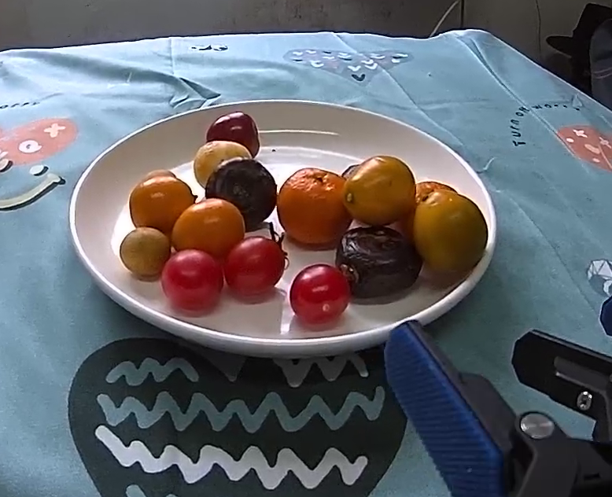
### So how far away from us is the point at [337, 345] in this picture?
19.2 centimetres

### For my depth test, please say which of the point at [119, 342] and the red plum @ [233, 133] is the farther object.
the red plum @ [233, 133]

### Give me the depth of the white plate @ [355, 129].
37.3 centimetres

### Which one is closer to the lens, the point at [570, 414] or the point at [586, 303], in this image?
the point at [570, 414]

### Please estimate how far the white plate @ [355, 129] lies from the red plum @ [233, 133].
9.9 centimetres

